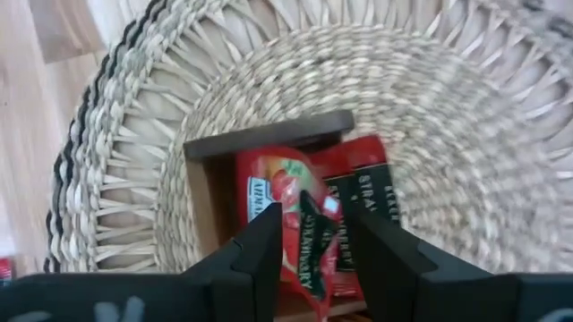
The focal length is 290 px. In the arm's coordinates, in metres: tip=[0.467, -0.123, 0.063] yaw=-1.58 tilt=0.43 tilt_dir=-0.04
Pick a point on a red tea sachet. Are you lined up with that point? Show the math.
Red tea sachet: at (288, 190)
Where the gripper would land: (312, 209)
Offset right in the image ≈ -0.010 m
Offset up in the image ≈ 0.008 m
Image right, in the arm's axes = (cos(yaw), sin(yaw)) = (cos(-1.58), sin(-1.58)) = (-0.009, -1.000)
Image up, in the arm's axes = (-sin(yaw), cos(yaw)) = (1.000, -0.009)
Move = offset right × image right + offset up × image up = -0.010 × (-0.009, -1.000) + 0.008 × (1.000, -0.009) = (0.008, 0.010) m
Target = tip + move = (0.467, -0.123) + (0.008, 0.010) = (0.475, -0.113) m
Distance to move = √(0.008² + 0.010²) = 0.013 m
Lined up (within 0.02 m)? 0.013 < 0.02, so yes
